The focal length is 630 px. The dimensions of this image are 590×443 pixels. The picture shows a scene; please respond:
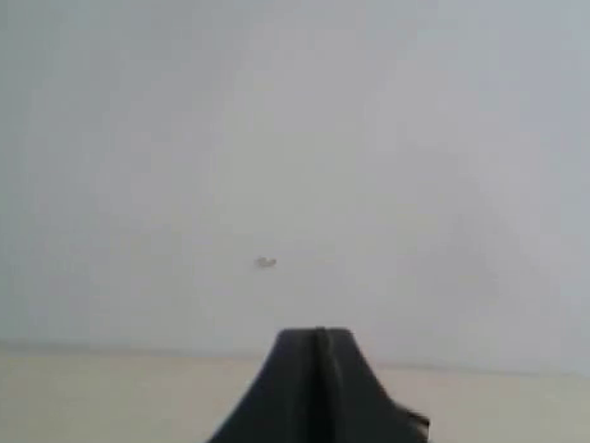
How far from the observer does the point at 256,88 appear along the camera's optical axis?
640mm

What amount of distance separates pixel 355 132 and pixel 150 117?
0.213 metres

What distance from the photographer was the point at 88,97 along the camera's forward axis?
620 millimetres

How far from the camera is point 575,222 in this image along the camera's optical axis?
75.1 centimetres

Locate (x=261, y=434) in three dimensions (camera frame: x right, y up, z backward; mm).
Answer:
(-4, -27, -80)

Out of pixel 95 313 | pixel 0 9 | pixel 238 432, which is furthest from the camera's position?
pixel 95 313

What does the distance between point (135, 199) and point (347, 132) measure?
234 millimetres

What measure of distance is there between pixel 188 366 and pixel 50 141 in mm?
279

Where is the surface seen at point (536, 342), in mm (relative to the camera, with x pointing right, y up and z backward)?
(310, -155, -807)

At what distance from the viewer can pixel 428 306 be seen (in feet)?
2.505

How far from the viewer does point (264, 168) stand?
671 millimetres

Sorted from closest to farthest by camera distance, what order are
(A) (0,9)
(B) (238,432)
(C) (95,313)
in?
(B) (238,432)
(A) (0,9)
(C) (95,313)

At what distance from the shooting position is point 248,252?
0.703m

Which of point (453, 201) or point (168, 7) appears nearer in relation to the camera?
point (168, 7)

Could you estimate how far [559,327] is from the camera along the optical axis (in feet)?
2.635

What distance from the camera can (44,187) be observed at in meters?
0.645

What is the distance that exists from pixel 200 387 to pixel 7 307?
0.223 metres

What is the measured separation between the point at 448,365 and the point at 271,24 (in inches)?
18.32

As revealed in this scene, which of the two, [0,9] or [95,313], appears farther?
[95,313]

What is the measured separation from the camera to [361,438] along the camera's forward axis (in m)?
0.080

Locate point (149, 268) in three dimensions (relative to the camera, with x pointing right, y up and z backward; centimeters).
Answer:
(-15.8, -5.1, -69.2)

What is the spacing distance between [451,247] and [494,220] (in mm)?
60

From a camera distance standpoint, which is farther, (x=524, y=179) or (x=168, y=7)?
(x=524, y=179)
